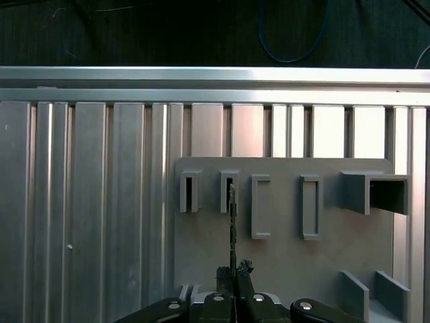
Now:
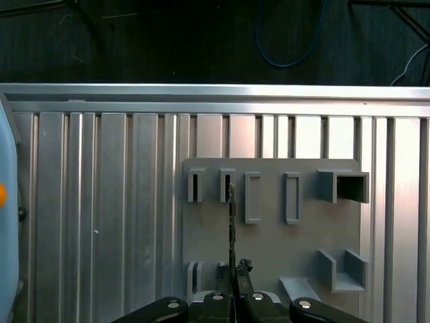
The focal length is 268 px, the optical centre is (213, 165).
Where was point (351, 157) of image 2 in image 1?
[382, 157]
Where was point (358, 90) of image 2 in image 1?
[390, 74]
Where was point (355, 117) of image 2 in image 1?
[386, 107]
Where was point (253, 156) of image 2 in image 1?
[261, 155]
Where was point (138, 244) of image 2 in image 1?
[119, 263]
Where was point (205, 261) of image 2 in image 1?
[202, 284]
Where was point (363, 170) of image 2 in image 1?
[397, 172]
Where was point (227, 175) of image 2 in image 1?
[229, 179]
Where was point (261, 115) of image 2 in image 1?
[271, 105]
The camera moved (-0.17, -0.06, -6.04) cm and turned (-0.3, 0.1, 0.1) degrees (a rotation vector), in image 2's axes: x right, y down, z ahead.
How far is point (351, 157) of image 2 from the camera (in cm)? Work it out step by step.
Same point in image 1: (382, 157)
Lens distortion: small
Corrected for the turn = (382, 157) rotated by (0.3, -0.1, -0.1) degrees = (381, 155)
Parallax in x = 381 - 351 = 30 px
Pixels from centre = 381 - 213 = 168 px
Depth = (focal length · move right - pixels from centre · move ahead) / parallax = (268 · (-0.17) - 168 · (-6.04)) / 30 = (-45.56 - (-1014.72)) / 30 = 969.16 / 30 = 32.3 cm
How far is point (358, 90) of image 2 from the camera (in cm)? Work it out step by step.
Same point in image 1: (390, 74)
Lens distortion: small
Corrected for the turn = (390, 74) rotated by (0.3, -0.1, -0.1) degrees = (389, 72)
Parallax in x = 389 - 358 = 31 px
Pixels from centre = 389 - 213 = 176 px
Depth = (focal length · move right - pixels from centre · move ahead) / parallax = (268 · (-0.17) - 176 · (-6.04)) / 31 = (-45.56 - (-1063.04)) / 31 = 1017.48 / 31 = 32.8 cm
